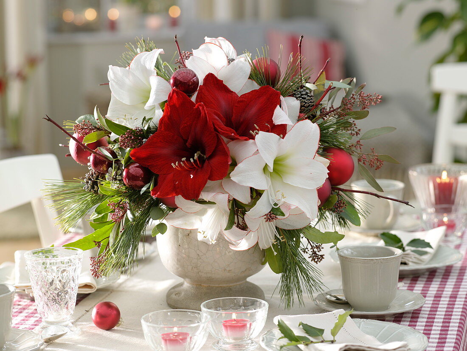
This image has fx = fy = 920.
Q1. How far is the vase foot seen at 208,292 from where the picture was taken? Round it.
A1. 145 cm

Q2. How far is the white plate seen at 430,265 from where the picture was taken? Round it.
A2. 162 cm

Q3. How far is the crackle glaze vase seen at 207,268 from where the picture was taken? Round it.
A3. 141 cm

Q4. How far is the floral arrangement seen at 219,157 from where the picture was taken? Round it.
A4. 127 cm

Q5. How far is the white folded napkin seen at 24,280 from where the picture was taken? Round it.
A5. 154 cm

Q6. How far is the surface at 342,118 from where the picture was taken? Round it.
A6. 139 cm

